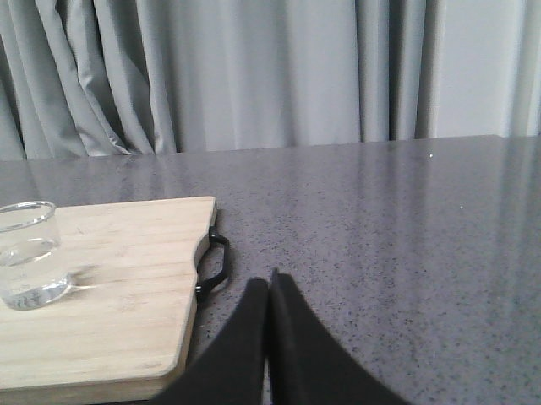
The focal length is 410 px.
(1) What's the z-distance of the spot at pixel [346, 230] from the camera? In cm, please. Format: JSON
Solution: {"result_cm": 40.4}
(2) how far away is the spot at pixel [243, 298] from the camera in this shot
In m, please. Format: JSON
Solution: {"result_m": 0.099}
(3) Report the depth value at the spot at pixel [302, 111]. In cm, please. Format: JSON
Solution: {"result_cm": 76.0}
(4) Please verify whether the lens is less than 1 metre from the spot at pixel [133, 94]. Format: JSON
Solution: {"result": true}
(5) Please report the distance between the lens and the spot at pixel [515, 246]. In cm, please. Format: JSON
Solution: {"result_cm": 35.3}
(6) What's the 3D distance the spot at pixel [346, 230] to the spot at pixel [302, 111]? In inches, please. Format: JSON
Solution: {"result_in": 15.8}
